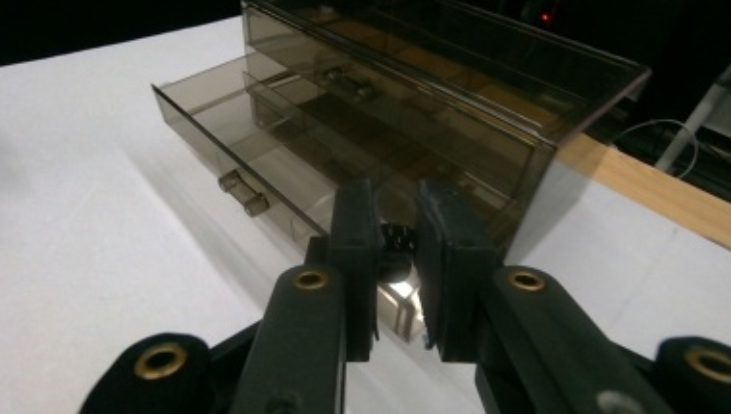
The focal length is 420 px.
Judge whether pixel (522, 47) lies more than 20 centimetres away from the camera. Return JSON.
Answer:
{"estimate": true}
Looking at this photo, what's the depth of pixel (485, 22)? Use centimetres. Return JSON.
Answer:
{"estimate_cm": 29.4}
What's the camera's distance to pixel (485, 332)? Use centimetres. Return JSON.
Answer:
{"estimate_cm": 7.3}
How far is pixel (124, 79) located from pixel (485, 332)? Use centimetres. Return JSON.
Answer:
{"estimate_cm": 42.4}
